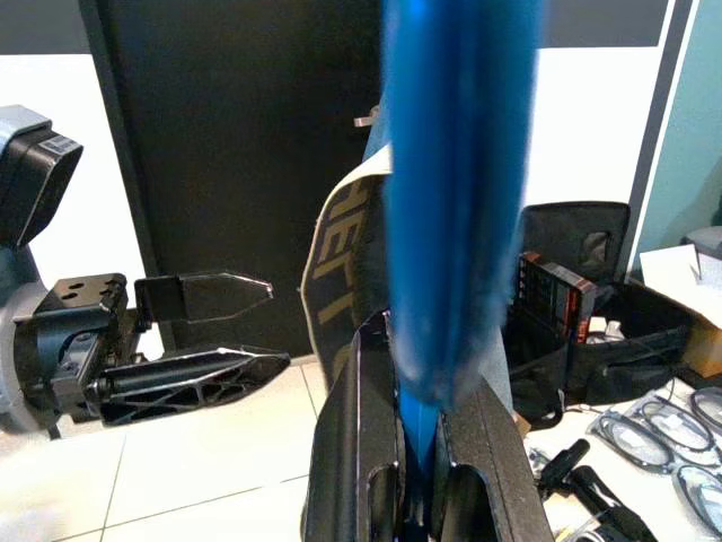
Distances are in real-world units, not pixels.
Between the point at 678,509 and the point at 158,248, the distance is 1414mm.
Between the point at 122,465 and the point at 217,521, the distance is 329mm.
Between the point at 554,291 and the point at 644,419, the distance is 421mm.
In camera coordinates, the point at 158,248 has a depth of 1244mm.
